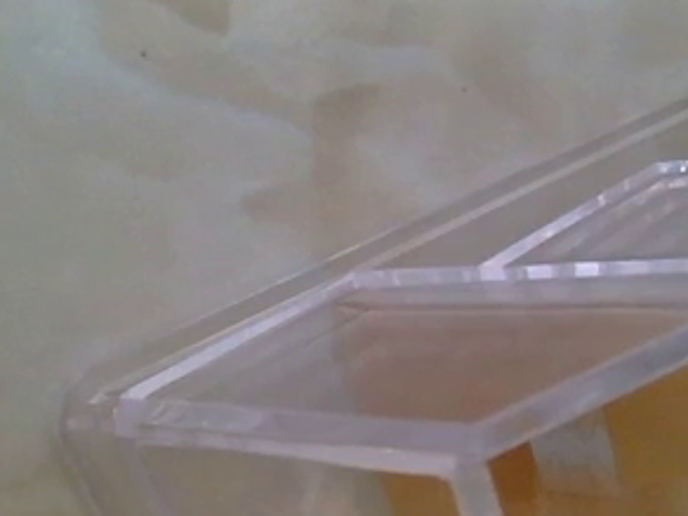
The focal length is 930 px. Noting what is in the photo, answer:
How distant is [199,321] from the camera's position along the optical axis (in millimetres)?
98

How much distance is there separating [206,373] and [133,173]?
0.02m

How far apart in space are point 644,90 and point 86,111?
0.234ft

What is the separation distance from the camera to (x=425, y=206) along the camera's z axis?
109 mm

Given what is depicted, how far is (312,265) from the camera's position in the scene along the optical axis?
0.10 meters

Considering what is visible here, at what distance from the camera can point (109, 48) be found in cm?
9.2

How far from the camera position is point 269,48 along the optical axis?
99 millimetres

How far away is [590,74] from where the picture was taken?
0.12 m

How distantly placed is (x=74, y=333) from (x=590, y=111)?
68 mm

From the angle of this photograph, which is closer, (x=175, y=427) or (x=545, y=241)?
(x=175, y=427)

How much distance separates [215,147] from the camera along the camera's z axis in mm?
97

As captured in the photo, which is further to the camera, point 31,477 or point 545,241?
point 545,241

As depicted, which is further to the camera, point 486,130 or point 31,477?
point 486,130

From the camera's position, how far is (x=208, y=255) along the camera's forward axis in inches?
3.84

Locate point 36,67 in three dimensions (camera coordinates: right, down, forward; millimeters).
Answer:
(-28, -17, 89)

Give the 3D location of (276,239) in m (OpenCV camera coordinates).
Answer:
(-0.007, -0.002, 0.101)

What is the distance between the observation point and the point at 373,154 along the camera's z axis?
0.346 feet

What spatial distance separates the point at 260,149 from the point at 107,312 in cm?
2.3

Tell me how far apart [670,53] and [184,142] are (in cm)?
6.7

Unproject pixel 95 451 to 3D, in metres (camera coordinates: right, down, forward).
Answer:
(-0.025, 0.020, 0.094)
